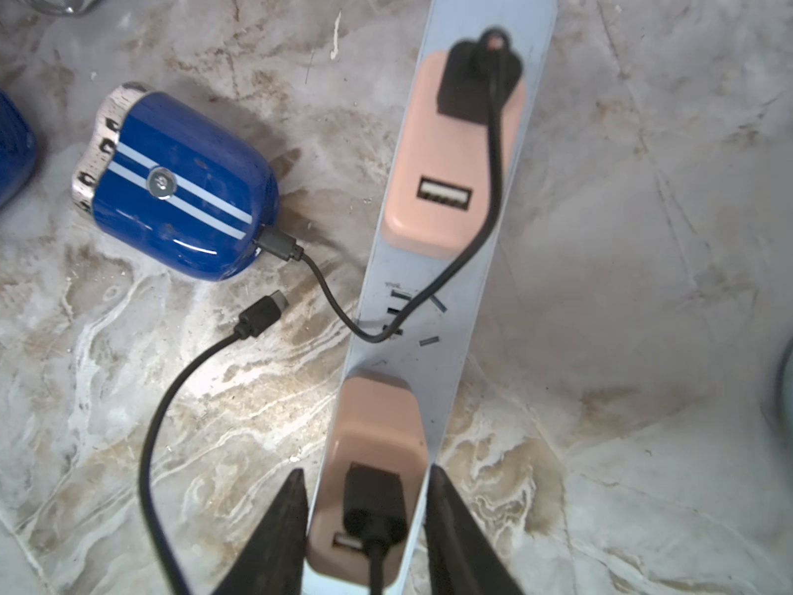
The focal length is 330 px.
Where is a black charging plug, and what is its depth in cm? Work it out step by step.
Position in the image: (375, 515)
Opposite edges: (345, 528), (407, 528)
Size in pixels = 407 - 345 = 62 px
Physical size ≈ 1.4 cm
Depth = focal length × physical size / size in pixels = 330 × 1.4 / 62 = 7.5 cm
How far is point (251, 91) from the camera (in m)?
0.15
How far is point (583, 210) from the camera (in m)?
0.15
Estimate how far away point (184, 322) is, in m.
0.16
